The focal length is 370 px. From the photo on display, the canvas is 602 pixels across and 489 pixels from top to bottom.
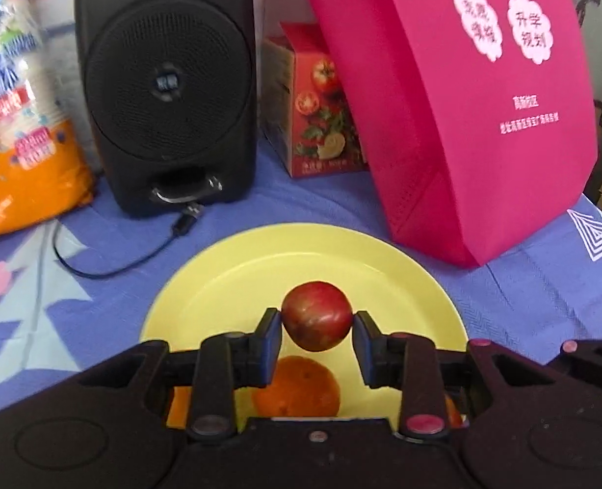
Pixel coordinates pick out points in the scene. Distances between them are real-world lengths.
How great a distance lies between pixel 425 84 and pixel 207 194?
0.18 m

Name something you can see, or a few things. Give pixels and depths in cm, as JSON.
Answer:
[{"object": "blue printed cloth", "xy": [548, 289], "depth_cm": 24.4}, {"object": "yellow plate", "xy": [303, 259], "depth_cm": 24.9}, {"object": "black speaker", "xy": [166, 63], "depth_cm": 20.7}, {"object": "small tomato-print box", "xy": [318, 112], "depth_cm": 28.6}, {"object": "red tomato", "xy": [316, 321], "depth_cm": 13.8}, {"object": "pink bag", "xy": [465, 68], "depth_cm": 21.3}]

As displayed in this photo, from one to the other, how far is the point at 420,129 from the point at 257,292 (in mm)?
143

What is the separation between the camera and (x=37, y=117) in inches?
8.90

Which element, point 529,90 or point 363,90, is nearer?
point 363,90

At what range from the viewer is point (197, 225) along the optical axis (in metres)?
0.28

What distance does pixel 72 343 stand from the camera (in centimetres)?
19.1

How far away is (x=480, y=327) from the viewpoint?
22.0cm

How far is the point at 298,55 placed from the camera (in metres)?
0.25

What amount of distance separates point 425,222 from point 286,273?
3.89 inches

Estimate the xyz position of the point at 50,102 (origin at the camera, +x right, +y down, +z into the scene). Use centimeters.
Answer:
(-21.0, -11.5, 23.5)

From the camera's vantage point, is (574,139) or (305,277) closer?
(305,277)

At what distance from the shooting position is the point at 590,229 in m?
0.30

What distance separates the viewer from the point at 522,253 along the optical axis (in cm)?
27.2

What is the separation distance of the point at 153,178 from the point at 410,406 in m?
0.25

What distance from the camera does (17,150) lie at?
8.75 inches

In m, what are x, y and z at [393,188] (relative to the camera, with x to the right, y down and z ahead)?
(0.064, -0.039, 0.248)

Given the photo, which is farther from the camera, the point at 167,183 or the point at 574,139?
the point at 574,139
